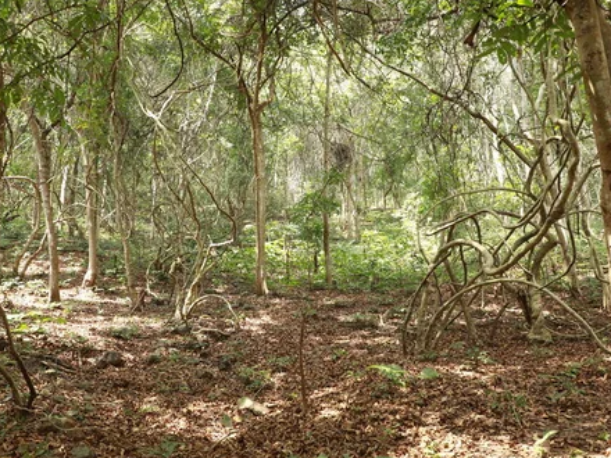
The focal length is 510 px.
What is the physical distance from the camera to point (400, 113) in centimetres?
1251

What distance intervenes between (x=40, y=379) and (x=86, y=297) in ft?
20.3

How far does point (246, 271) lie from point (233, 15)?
22.1 feet

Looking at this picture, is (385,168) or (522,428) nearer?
(522,428)

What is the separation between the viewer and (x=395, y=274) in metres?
13.8

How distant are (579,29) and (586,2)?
6.2 inches

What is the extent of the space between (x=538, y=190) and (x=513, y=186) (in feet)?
1.57

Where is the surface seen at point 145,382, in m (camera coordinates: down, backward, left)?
(1.69, -5.52, 1.77)

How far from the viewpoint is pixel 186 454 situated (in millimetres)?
3766

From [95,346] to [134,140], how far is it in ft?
21.7

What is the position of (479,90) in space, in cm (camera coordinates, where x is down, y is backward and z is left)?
(-335, -1279, -422)

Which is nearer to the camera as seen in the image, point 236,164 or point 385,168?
point 385,168

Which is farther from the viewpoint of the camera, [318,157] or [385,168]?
[318,157]

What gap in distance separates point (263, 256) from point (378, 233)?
7.34 metres

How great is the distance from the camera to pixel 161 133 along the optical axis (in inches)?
342

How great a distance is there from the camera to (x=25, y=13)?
8.88 meters

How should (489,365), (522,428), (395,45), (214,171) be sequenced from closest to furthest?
(522,428)
(489,365)
(395,45)
(214,171)

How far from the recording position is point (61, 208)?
10.4 metres

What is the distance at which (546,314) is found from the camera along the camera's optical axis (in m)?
8.02

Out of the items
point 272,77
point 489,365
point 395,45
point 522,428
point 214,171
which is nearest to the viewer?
point 522,428

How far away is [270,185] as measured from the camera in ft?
78.6

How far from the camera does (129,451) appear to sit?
146 inches

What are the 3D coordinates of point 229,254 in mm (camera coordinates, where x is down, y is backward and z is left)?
(740, -14549, 2181)
